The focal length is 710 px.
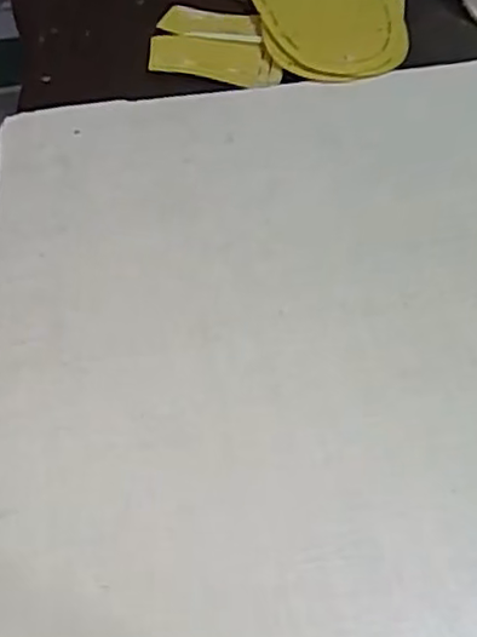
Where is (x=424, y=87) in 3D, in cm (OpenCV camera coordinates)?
(11.5, -14.2, 44.5)

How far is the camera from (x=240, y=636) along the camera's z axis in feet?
0.763

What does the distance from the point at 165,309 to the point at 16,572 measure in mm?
130

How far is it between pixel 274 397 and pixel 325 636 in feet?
0.323

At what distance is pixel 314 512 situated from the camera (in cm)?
26.1

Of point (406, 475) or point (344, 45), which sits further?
point (344, 45)

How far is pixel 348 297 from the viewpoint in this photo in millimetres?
332

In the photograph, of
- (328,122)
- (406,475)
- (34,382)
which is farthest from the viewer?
(328,122)

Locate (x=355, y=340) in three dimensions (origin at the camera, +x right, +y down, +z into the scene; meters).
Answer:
(0.052, 0.010, 0.314)

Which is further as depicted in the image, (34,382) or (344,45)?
(344,45)

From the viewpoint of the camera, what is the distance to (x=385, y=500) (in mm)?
262

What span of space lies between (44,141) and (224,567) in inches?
10.69

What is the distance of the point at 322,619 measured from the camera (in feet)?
0.768

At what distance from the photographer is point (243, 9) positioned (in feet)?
1.641

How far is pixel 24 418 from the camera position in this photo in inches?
11.31

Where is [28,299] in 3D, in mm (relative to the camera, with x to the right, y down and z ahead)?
(-96, -8, 328)

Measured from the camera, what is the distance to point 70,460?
27.5 cm

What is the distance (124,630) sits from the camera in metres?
0.234

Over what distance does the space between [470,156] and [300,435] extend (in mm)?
206

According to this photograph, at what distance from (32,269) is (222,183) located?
11.1cm

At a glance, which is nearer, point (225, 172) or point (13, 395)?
point (13, 395)

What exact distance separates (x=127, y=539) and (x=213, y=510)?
3.3cm

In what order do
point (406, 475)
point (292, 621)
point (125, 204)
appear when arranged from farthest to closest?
point (125, 204), point (406, 475), point (292, 621)
